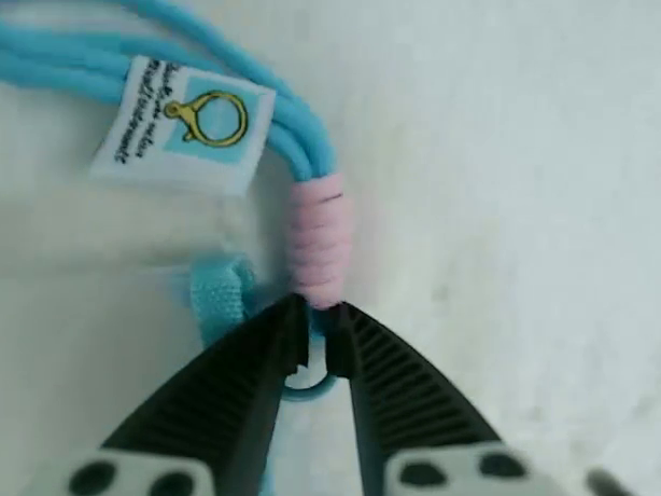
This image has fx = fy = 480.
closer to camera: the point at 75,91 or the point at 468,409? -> the point at 468,409
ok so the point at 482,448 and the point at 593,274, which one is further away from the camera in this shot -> the point at 593,274
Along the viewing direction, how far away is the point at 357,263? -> 154 millimeters
